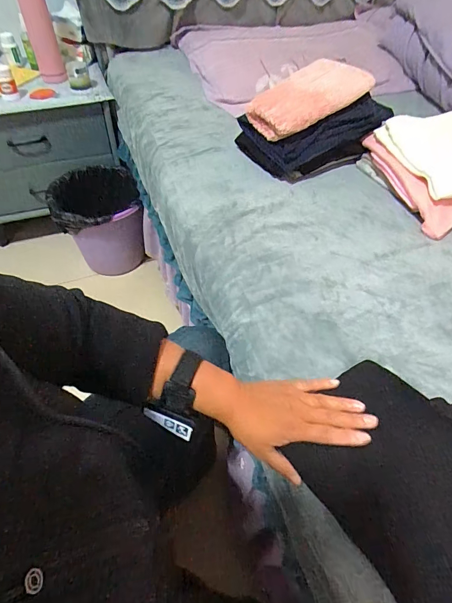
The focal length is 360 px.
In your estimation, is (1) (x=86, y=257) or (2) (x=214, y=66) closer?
(2) (x=214, y=66)

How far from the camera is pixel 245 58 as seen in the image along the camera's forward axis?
1070mm

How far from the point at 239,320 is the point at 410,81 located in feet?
3.13

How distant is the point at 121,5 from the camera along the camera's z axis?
103.6 cm

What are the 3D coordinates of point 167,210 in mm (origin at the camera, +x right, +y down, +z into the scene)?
(-120, -186, 722)

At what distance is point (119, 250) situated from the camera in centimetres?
118.6

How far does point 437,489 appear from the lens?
37.3cm

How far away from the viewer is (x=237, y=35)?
1072mm

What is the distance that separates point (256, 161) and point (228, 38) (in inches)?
23.09

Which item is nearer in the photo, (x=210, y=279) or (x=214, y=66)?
(x=210, y=279)

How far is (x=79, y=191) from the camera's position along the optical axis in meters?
1.18

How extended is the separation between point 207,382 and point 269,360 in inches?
4.48

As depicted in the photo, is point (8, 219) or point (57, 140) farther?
point (8, 219)

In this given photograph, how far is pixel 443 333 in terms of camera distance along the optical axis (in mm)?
512

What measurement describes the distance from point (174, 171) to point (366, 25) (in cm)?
87.1

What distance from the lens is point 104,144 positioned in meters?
1.10

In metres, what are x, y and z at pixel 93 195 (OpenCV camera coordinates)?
(-0.452, -0.362, 1.206)

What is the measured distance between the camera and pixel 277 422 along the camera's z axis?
40.0cm

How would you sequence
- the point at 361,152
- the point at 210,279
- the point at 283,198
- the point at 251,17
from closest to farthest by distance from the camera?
the point at 210,279
the point at 283,198
the point at 361,152
the point at 251,17

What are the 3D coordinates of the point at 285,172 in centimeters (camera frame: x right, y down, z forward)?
(12.2, -26.6, 72.7)

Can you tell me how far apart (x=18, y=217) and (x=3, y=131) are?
28.1 cm

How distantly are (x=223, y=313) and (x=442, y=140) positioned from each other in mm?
570

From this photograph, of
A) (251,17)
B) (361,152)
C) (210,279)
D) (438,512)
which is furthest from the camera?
(251,17)
